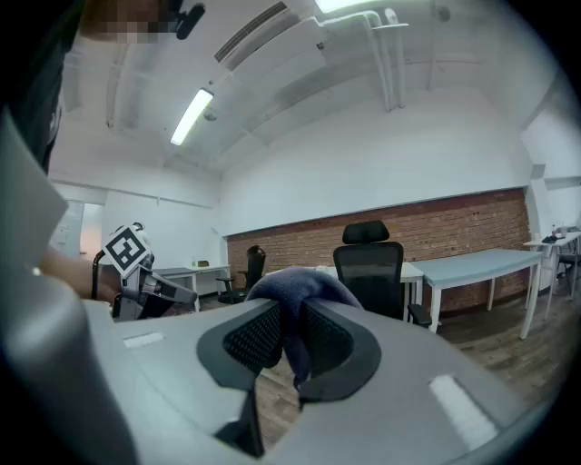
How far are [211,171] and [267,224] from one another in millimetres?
2307

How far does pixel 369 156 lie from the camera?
1.441 m

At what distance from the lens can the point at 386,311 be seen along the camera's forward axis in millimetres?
762

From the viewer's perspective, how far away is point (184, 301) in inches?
8.28

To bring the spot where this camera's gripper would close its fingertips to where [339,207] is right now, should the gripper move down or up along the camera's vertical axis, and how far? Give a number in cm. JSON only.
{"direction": "up", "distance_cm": 36.0}

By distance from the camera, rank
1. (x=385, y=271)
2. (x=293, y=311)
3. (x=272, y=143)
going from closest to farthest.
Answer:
(x=293, y=311)
(x=385, y=271)
(x=272, y=143)

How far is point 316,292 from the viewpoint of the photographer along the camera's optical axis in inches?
4.03

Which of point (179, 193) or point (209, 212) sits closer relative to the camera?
point (179, 193)

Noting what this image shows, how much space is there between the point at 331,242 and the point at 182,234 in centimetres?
286.6

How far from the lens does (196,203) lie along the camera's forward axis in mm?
2701

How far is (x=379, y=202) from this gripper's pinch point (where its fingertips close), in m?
1.667

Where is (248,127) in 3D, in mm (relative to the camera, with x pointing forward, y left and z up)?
(1984, 787, 1815)

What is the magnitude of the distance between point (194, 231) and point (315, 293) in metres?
3.330

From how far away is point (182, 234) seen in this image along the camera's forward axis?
2379 mm

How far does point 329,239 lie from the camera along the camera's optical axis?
1.821 m

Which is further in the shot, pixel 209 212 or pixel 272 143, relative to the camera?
pixel 209 212

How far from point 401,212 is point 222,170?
12.297 ft

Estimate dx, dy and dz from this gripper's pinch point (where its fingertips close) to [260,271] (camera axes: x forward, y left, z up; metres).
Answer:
(1.683, 0.433, -0.472)

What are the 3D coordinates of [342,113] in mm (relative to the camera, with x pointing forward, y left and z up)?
(1613, -731, 1766)

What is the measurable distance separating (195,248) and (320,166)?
2913 mm

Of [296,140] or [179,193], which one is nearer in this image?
[296,140]

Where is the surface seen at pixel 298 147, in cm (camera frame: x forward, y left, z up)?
(200.1, -7.3, 135.7)

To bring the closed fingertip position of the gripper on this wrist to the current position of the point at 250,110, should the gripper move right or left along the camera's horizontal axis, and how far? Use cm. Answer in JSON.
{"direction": "left", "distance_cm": 67.1}

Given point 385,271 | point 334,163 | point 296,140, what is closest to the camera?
point 385,271

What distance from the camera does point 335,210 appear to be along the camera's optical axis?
1.673 meters

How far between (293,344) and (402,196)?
1.737m

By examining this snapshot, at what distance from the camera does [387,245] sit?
34.70 inches
